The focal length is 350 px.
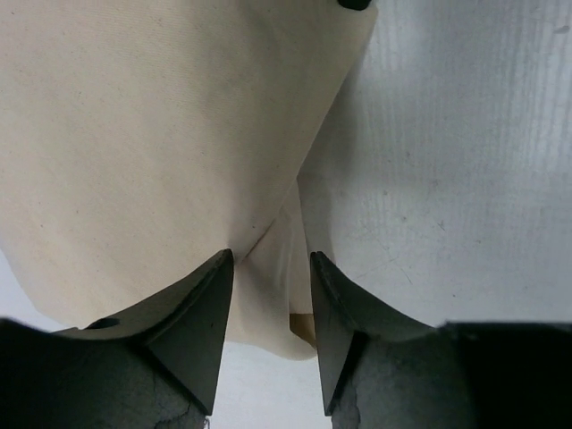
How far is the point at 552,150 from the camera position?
0.155 metres

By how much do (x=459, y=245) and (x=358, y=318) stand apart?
0.134m

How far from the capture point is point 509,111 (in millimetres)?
154

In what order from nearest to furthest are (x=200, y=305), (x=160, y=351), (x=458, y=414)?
1. (x=458, y=414)
2. (x=160, y=351)
3. (x=200, y=305)

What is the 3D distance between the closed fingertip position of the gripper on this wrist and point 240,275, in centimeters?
2.2

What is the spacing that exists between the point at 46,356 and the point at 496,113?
0.180 m

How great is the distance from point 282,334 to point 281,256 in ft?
0.129

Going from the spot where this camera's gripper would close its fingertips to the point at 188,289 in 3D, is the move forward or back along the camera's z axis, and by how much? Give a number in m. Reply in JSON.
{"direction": "back", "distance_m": 0.050}

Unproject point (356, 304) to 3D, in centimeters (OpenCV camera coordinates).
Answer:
(1.8, 2.2, 8.9)

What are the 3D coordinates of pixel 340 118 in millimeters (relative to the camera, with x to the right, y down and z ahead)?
(29, -51, 180)

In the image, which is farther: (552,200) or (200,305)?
(552,200)

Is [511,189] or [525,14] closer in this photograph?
[525,14]

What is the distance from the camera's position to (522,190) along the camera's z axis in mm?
166

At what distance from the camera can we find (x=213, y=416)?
340 mm

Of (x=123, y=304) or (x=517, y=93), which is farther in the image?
(x=123, y=304)

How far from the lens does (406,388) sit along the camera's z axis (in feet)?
0.143

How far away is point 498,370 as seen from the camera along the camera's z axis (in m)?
0.030

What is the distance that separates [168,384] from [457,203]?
0.161 m

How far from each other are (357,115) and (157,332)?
14.4 centimetres

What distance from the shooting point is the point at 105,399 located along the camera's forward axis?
0.168 feet

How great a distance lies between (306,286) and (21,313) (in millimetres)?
356

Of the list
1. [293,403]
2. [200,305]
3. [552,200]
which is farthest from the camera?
[293,403]

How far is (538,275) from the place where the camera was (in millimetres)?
180

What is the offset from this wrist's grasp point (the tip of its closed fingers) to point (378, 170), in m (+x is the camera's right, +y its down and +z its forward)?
(0.055, -0.042, 0.035)

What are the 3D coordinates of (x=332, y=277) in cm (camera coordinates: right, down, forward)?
(1.5, 1.8, 11.0)

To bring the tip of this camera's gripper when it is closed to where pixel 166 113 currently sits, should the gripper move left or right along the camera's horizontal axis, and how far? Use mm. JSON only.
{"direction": "left", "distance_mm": 46}

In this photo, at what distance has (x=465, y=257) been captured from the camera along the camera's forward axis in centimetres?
18.9
